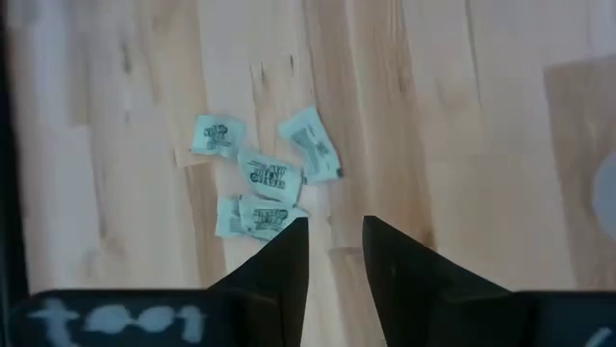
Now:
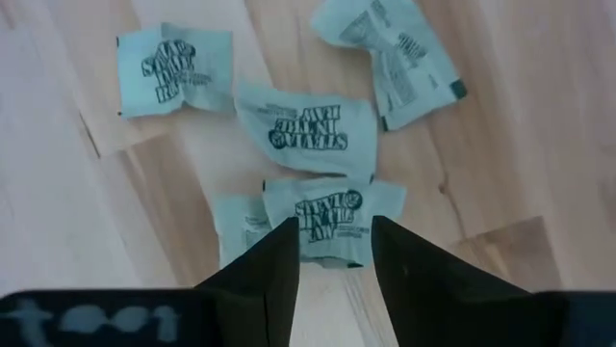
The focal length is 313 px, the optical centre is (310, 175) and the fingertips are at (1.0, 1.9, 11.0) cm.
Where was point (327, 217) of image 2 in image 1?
[268, 219]
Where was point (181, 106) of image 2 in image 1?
[215, 153]
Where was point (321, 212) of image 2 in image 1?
[266, 216]
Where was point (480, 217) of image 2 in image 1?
[345, 238]
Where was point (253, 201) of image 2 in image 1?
[235, 203]
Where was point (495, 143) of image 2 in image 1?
[356, 203]
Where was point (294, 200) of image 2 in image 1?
[254, 207]
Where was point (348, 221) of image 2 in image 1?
[279, 223]
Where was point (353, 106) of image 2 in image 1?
[292, 169]
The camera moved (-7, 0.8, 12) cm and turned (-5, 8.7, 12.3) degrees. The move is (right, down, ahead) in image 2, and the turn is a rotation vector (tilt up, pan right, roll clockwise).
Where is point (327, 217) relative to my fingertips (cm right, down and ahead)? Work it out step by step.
Match in image 1: (268, 219)
Lens distortion: small
With the camera's turn undone = (268, 219) rotated by (5, -8.7, -12.3) degrees = (227, 206)
Shift in x = 227 - 327 = -100 px
Pixels from centre = 227 - 310 = -83 px
Depth = (focal length * move right - pixels from centre * move ahead) / shift = (313 * (-7) - (-83) * 12) / (-100) = (-2191 - (-996)) / (-100) = -1195 / (-100) = 11.9 cm
Right of the camera = (x - centre x) * depth / focal length = (327 - 310) * 11.9 / 313 = 0.6 cm
Down from the camera = (y - centre y) * depth / focal length = (217 - 175) * 11.9 / 313 = 1.6 cm
From the fingertips = (right, down, depth) - fingertips = (0.6, 1.6, 11.9) - (1.0, 1.9, 11.0) = (-0.4, -0.3, 0.9) cm
Between the fingers? maybe
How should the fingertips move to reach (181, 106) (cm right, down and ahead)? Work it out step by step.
Match in image 1: (215, 153)
Lens distortion: small
With the camera's turn undone = (215, 153) rotated by (5, -8.7, -12.3) degrees = (154, 151)
Shift in y = 151 - 106 = 45 px
Pixels from centre = 151 - 175 = -24 px
Depth = (focal length * move down - pixels from centre * move ahead) / shift = (313 * 0.8 - (-24) * 12) / 45 = (250.4 - (-288)) / 45 = 538.4 / 45 = 12.0 cm
Right of the camera = (x - centre x) * depth / focal length = (181 - 310) * 12.0 / 313 = -4.9 cm
Down from the camera = (y - centre y) * depth / focal length = (106 - 175) * 12.0 / 313 = -2.6 cm
From the fingertips = (right, down, depth) - fingertips = (-4.9, -2.6, 12.0) - (1.0, 1.9, 11.0) = (-5.9, -4.5, 1.0) cm
Between the fingers? no
